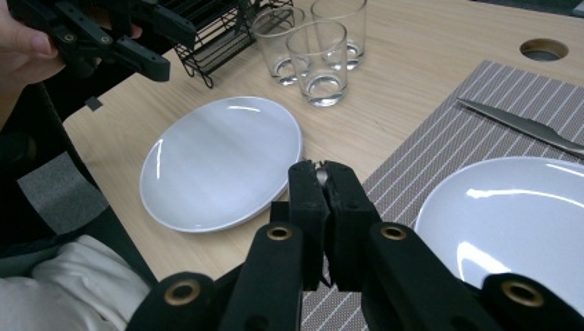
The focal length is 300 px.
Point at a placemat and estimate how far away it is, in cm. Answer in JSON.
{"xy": [456, 139], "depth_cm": 32.8}
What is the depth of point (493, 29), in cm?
42.7
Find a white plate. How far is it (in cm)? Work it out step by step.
Pixel: (219, 160)
Opposite edges: (149, 213), (292, 117)
Size in the image = sqrt((292 - 149)**2 + (213 - 117)**2) = 172 px
Actual size ~ 19.8 cm
Depth = focal length * actual size / size in the image = 300 * 19.8 / 172 = 34.5 cm
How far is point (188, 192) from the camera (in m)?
0.358
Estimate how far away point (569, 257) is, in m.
0.233
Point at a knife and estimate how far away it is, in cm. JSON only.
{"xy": [526, 126], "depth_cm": 31.4}
